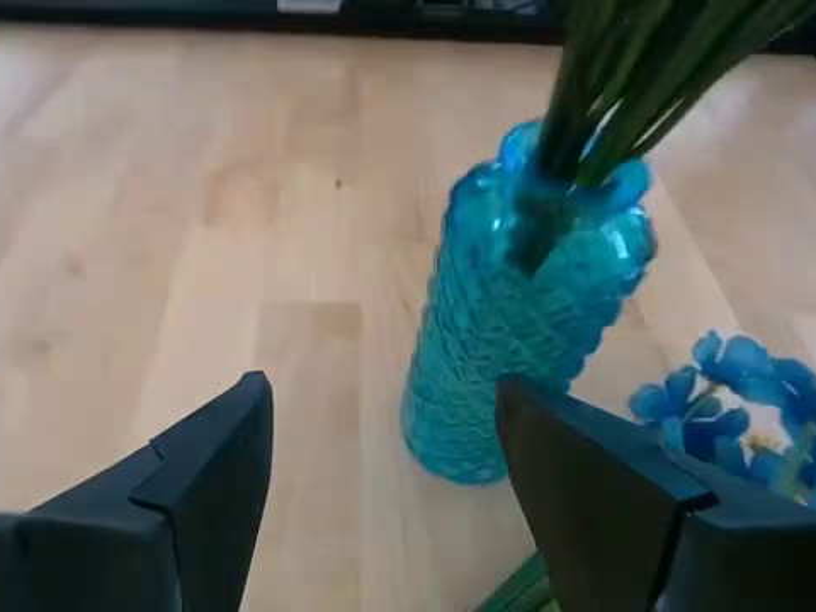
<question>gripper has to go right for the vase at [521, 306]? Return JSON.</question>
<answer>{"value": true}</answer>
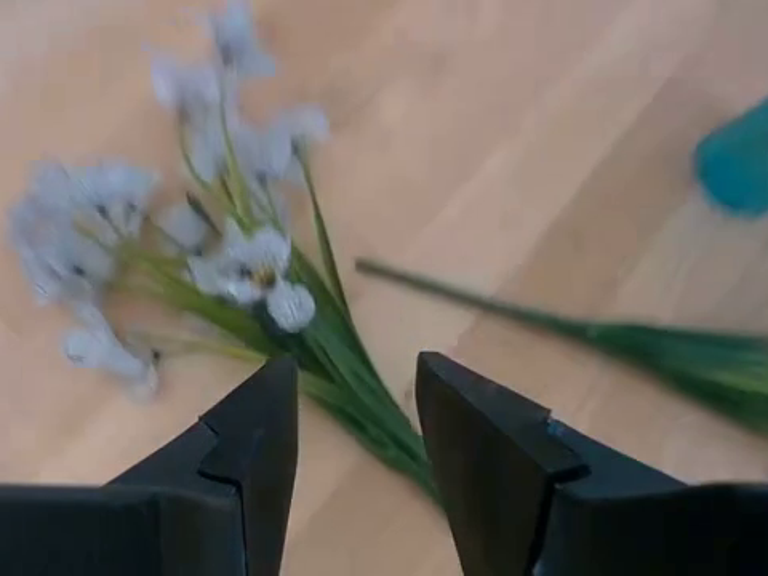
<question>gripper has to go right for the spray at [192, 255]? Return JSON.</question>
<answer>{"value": false}</answer>
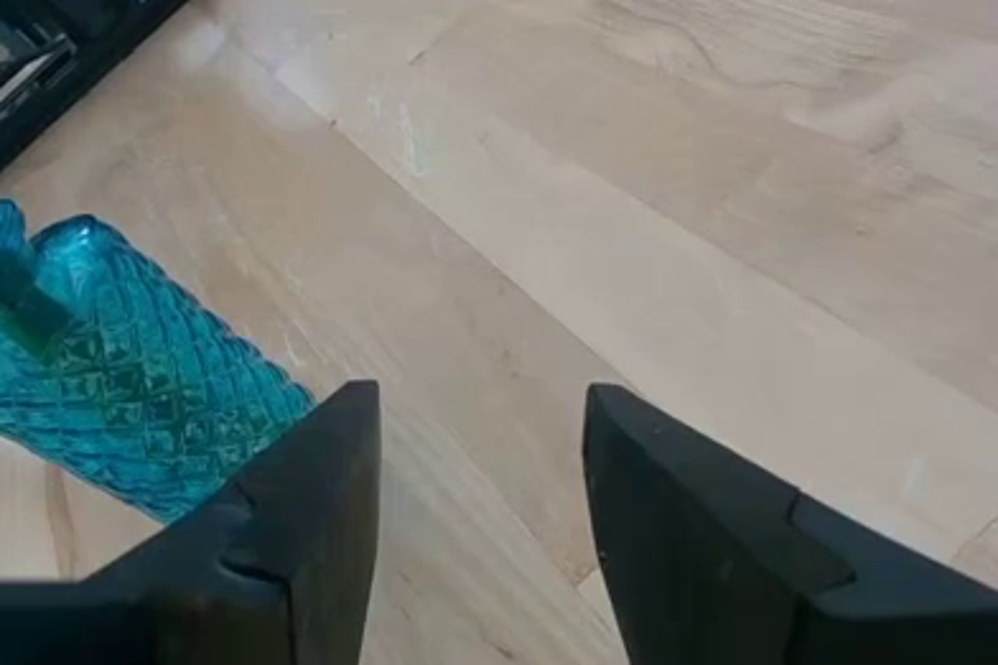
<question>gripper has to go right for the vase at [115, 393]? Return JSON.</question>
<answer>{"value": false}</answer>
